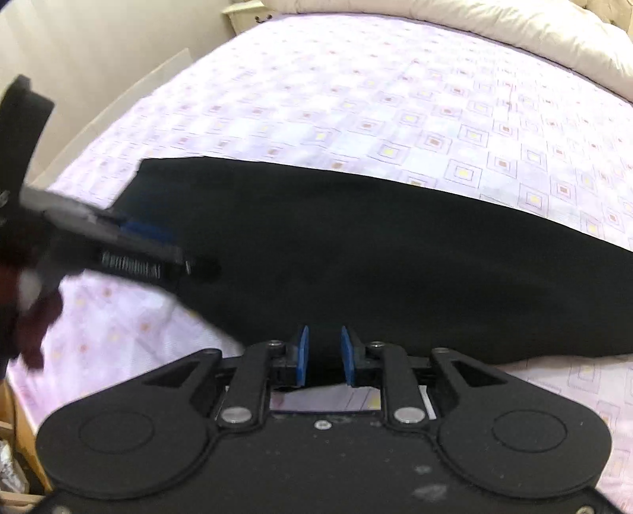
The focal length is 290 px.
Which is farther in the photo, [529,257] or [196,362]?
[529,257]

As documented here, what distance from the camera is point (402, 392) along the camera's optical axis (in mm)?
67

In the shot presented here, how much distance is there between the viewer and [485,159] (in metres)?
0.257

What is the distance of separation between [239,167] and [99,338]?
0.229 meters

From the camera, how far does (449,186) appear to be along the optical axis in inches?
9.60

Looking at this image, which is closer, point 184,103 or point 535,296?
point 535,296

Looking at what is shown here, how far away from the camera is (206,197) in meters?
0.283

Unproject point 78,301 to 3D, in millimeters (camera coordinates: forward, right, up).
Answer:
(246, -274, -39)

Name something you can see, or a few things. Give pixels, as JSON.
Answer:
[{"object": "pants", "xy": [376, 257]}, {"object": "beige duvet", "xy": [475, 31]}]

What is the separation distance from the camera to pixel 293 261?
23.0 centimetres

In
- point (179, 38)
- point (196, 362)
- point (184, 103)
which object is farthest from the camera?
point (179, 38)

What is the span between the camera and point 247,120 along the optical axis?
1.135 feet

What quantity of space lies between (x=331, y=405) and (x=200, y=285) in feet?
0.481

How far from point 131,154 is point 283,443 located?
1.568 feet

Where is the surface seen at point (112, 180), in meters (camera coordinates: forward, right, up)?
(0.339, -0.308, 0.126)

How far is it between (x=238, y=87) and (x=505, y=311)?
0.487 meters

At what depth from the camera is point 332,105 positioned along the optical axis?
335 millimetres

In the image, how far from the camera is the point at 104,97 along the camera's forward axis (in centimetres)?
90.9
